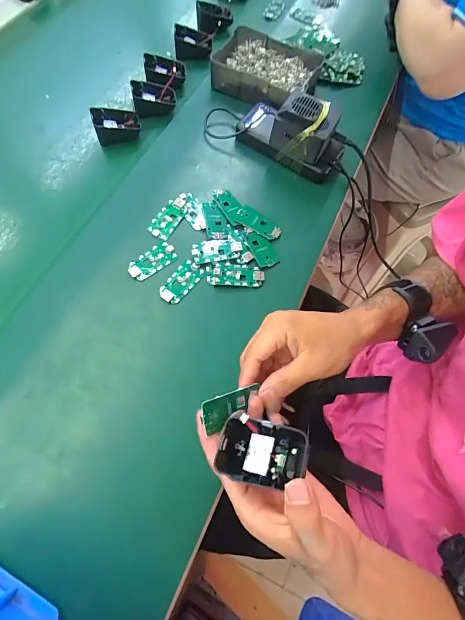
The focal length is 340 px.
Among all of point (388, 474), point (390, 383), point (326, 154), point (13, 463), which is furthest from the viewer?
point (326, 154)

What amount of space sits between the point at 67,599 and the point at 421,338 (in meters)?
0.407

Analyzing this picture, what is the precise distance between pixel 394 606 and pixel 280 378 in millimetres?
185

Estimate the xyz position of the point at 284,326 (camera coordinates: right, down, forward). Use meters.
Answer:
(0.046, 0.015, 0.298)

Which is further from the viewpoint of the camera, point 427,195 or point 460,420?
point 427,195

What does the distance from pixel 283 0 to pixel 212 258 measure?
64.9 centimetres

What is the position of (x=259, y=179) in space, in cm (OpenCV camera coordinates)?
(4.1, -19.7, 50.7)

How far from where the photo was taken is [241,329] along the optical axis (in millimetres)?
418

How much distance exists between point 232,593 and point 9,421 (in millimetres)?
604

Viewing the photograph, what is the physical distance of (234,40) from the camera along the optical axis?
0.561 meters

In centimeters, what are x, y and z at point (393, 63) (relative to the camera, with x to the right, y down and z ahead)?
(29.3, -45.0, 61.3)

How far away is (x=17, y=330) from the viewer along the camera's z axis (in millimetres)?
380

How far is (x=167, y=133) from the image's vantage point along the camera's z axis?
20.24 inches

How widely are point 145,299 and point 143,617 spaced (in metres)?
0.311

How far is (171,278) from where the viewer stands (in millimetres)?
423

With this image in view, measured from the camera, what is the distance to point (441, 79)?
0.479m

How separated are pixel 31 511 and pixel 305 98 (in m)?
0.577

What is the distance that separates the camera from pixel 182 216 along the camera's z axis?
1.498ft

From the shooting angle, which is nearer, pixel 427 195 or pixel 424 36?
pixel 424 36

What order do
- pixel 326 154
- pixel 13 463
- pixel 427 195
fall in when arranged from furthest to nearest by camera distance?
pixel 427 195 → pixel 326 154 → pixel 13 463

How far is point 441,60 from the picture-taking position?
1.554 ft

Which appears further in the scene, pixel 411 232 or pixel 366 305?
pixel 411 232

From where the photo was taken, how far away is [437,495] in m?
0.369
